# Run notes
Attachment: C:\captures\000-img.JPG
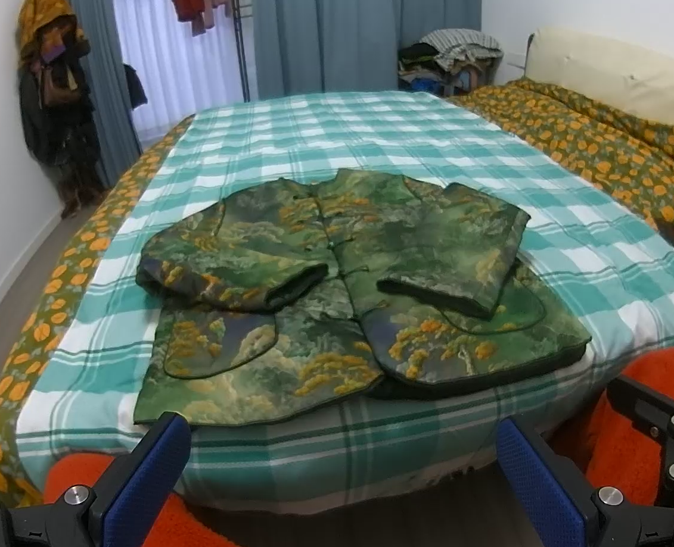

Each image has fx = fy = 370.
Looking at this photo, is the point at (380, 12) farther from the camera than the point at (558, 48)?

yes

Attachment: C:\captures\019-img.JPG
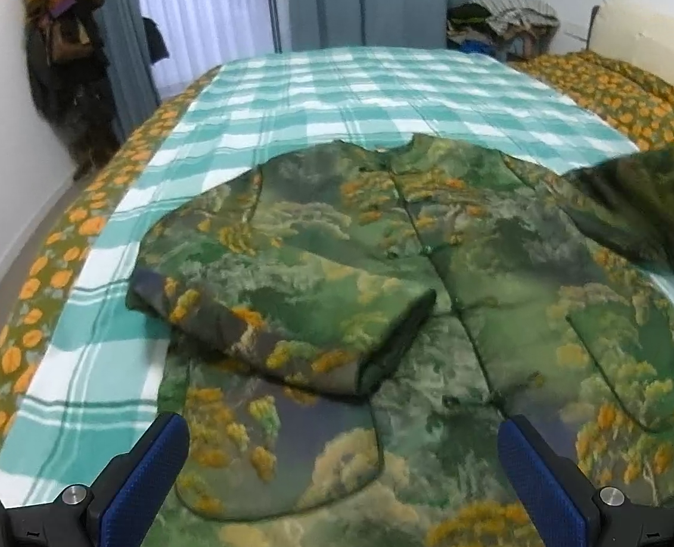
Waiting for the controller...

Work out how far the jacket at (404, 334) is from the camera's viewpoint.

approx. 28.5 cm

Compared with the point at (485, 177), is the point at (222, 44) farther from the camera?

yes

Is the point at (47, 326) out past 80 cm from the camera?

no

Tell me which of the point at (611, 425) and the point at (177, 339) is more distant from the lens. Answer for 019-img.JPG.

the point at (177, 339)

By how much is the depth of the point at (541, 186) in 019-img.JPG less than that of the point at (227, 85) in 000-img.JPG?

294.9 cm

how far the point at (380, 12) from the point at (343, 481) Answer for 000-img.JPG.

approx. 269.0 cm

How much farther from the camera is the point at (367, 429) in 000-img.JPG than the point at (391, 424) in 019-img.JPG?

13.3 cm

